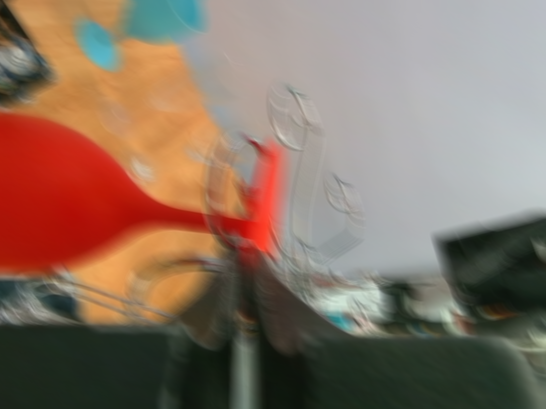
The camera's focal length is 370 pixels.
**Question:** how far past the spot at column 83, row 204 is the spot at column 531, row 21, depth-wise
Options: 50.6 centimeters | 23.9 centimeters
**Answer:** 50.6 centimeters

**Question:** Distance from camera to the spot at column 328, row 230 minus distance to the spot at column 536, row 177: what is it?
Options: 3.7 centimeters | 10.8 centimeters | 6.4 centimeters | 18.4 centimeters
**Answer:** 18.4 centimeters

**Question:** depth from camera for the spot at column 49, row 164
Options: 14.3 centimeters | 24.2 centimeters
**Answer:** 14.3 centimeters

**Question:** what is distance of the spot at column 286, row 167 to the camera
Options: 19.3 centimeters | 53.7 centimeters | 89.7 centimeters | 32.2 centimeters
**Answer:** 89.7 centimeters

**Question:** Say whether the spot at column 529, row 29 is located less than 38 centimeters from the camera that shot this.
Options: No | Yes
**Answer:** No

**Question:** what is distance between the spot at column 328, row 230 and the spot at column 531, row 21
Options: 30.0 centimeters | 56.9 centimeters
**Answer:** 56.9 centimeters

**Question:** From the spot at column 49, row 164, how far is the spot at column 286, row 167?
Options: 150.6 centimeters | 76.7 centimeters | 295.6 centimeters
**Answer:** 76.7 centimeters

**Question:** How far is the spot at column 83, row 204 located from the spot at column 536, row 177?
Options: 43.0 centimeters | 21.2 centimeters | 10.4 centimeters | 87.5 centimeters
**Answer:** 87.5 centimeters

